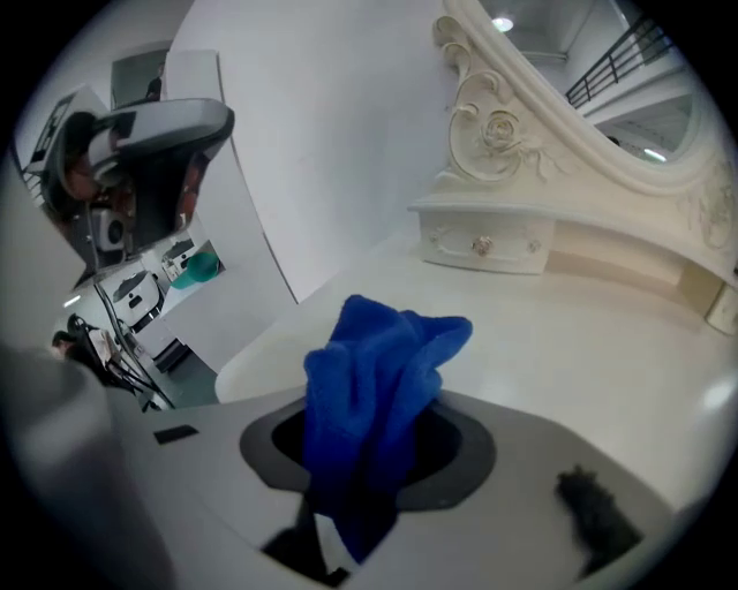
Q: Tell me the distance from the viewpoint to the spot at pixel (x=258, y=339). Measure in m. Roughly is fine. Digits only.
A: 0.20
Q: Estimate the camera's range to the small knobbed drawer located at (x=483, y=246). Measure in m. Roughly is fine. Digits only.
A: 0.18
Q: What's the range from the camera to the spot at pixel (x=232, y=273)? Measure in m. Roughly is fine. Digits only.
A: 0.69
